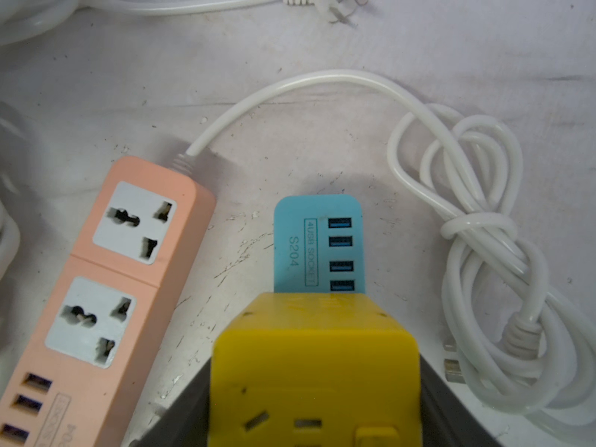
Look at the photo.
(1) Let me know the depth of the point at (51,39). Use cm. Just the number.
Solution: 18.2
(2) Let me know the depth of the point at (399,284). Use cm. Just the number.
Solution: 16.5
(3) Let me know the depth of the point at (533,108). Use cm. Just the number.
Solution: 18.3
(4) Let me know the depth of the point at (436,179). Use cm. Just the number.
Solution: 16.6
(5) Let me know the depth of the point at (163,428). Use cm. Just the number.
Solution: 6.5
(6) Let me know the depth of the point at (100,101). Use cm. Just the number.
Solution: 17.7
(7) What is the distance between the point at (399,284) and the point at (100,101), measured point to point in cm? Just the number.
Solution: 23.4
(8) The point at (114,258) is how far from the camera in cm? Just the number.
Solution: 13.6
